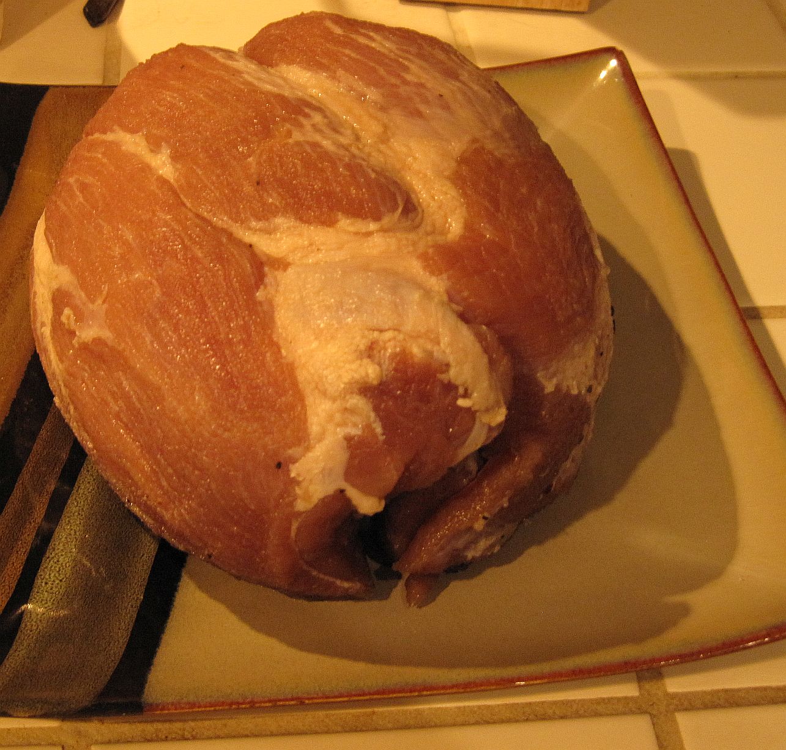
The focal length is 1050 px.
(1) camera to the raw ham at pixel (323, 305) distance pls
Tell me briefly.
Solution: The depth of the raw ham at pixel (323, 305) is 32.5 cm.
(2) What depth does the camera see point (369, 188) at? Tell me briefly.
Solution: The camera sees point (369, 188) at a depth of 33.7 cm.
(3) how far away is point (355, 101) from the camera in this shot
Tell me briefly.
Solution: The camera sees point (355, 101) at a depth of 35.5 cm.
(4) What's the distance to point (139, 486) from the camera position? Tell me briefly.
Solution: The range from the camera to point (139, 486) is 34.0 cm.
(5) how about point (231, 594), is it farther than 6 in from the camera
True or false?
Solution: True
